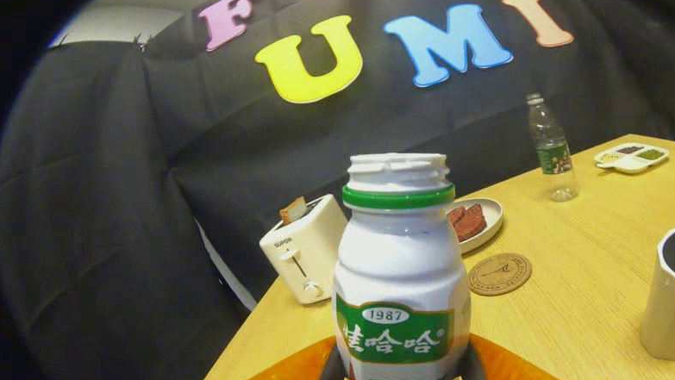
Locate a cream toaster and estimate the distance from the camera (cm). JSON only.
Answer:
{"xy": [303, 254], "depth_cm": 44.4}

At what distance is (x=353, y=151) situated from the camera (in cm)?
76.5

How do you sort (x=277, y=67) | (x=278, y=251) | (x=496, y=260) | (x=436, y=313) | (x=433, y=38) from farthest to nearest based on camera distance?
(x=277, y=67)
(x=433, y=38)
(x=278, y=251)
(x=496, y=260)
(x=436, y=313)

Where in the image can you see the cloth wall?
(106, 189)

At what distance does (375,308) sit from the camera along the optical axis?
8.3cm

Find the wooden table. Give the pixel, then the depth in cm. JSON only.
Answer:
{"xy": [596, 293], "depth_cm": 15.9}

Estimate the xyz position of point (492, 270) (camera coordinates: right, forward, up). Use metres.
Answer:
(0.187, 0.293, -0.111)

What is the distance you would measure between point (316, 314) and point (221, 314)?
1.765ft

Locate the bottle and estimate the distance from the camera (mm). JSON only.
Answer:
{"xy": [400, 293], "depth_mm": 81}

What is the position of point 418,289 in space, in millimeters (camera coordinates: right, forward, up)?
(25, 81, -36)

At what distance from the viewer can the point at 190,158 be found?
0.85 m

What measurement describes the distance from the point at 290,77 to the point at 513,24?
69.8 centimetres

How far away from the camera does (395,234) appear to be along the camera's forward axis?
0.09 metres

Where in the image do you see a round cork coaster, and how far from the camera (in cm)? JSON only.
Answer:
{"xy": [499, 273], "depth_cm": 27.8}

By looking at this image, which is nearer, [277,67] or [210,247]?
[277,67]

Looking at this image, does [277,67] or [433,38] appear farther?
[277,67]

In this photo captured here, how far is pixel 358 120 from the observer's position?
75.0cm

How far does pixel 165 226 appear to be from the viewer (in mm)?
754

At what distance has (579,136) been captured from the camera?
2.041 feet

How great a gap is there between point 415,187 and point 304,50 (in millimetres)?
824

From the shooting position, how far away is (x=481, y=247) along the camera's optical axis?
1.208 ft

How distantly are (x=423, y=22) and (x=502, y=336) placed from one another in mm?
872
